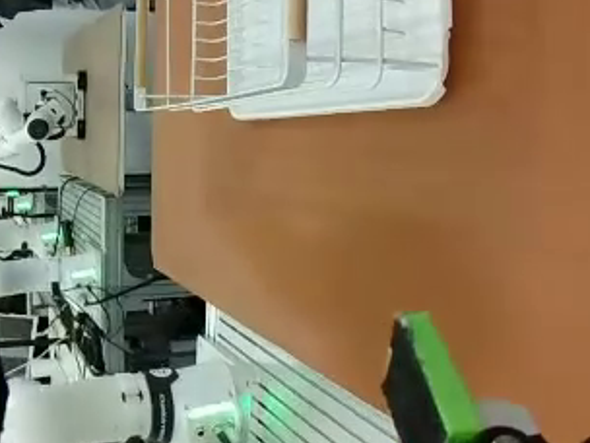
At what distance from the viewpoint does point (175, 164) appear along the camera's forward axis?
44.64 inches

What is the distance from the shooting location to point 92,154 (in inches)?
92.19

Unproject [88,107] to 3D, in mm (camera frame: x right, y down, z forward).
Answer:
(-740, -406, 2432)

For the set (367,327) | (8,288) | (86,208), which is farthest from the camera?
(86,208)

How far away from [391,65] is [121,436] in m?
0.750

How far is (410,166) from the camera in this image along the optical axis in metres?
0.600

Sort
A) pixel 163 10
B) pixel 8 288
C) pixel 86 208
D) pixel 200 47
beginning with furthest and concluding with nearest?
pixel 86 208
pixel 8 288
pixel 163 10
pixel 200 47

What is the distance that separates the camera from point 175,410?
3.550 feet

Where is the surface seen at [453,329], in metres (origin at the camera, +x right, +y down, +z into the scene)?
(0.128, 0.087, 0.554)

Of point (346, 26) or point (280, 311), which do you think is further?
point (280, 311)

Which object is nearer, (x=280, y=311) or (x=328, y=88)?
(x=328, y=88)

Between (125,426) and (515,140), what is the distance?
2.615ft

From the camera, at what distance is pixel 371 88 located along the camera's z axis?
63.3 cm

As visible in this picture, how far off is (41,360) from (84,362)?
0.664m

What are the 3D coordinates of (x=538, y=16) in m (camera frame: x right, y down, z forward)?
(0.173, -0.138, 0.458)

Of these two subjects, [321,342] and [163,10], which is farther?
[163,10]

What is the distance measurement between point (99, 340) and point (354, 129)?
1675 mm

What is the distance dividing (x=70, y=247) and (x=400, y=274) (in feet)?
7.007

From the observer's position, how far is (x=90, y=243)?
223.1 cm

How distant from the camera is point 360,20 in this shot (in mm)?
650

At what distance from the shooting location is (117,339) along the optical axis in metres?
2.118

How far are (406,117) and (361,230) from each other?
122 mm

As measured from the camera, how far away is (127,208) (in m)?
2.132
